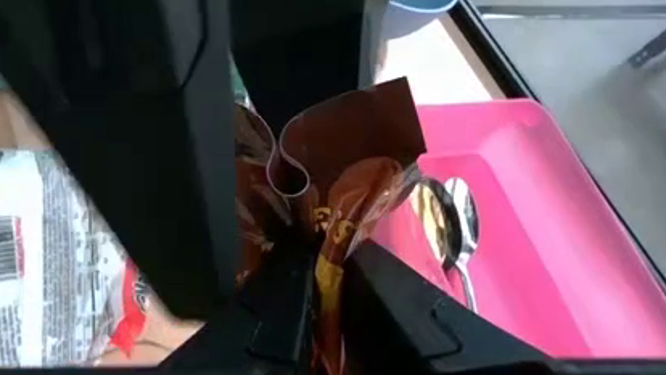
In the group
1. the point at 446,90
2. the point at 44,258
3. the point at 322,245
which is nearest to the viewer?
the point at 322,245

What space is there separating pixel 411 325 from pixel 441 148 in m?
0.381

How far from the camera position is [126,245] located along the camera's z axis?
7.6 cm

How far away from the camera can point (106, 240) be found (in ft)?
0.805

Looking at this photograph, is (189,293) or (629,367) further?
(189,293)

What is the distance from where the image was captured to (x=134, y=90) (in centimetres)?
6.3

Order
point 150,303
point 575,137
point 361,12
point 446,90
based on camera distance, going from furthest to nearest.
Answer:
point 575,137 → point 446,90 → point 150,303 → point 361,12

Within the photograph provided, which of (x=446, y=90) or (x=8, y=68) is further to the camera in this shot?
(x=446, y=90)

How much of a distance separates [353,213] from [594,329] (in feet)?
1.311

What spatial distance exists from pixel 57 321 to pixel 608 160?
8.036 ft

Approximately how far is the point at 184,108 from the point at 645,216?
2508 millimetres

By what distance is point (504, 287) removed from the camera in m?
0.416

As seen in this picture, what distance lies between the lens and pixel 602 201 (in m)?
0.419

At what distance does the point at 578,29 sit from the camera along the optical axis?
2802mm

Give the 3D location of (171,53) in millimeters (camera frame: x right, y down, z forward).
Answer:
(-19, -16, 59)

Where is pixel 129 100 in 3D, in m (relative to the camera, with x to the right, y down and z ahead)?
(-0.026, -0.011, 0.064)

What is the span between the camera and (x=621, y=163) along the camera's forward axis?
92.02 inches

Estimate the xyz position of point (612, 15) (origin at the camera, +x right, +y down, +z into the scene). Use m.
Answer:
(1.583, -0.984, 3.089)

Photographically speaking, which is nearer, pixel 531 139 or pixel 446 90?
pixel 531 139

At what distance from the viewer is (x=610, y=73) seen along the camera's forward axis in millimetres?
2716

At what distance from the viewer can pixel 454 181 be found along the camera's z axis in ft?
1.332

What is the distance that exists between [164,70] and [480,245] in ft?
1.295

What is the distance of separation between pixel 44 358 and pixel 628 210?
2357mm
